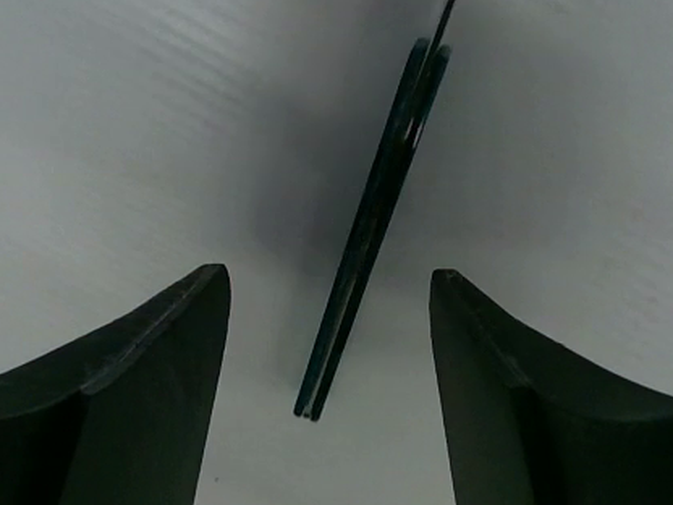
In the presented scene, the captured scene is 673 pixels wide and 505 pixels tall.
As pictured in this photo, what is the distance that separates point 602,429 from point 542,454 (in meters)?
0.02

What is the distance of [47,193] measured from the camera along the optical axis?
16.7 cm

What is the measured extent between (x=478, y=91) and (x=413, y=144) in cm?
1.9

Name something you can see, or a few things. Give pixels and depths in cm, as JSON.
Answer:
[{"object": "dark teal handle", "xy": [376, 216], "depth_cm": 15.8}]

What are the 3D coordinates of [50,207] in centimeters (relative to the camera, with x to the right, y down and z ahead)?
(-7.6, -1.2, 17.0)

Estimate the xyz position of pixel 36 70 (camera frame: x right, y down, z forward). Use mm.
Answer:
(-72, -44, 150)

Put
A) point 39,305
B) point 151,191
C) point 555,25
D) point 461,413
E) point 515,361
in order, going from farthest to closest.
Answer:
point 39,305 → point 151,191 → point 555,25 → point 461,413 → point 515,361

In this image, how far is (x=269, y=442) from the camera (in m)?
0.21

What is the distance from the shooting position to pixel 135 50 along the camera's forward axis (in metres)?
0.14

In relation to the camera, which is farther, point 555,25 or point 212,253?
point 212,253

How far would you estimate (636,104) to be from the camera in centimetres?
14.3

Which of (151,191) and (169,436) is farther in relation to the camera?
(151,191)

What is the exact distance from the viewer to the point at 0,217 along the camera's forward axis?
0.567 ft

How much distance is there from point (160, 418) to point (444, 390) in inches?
2.35

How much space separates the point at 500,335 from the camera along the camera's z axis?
3.91 inches

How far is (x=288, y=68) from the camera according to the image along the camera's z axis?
14.5 centimetres

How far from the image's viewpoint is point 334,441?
0.21 meters

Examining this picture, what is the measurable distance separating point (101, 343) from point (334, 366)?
0.10 meters
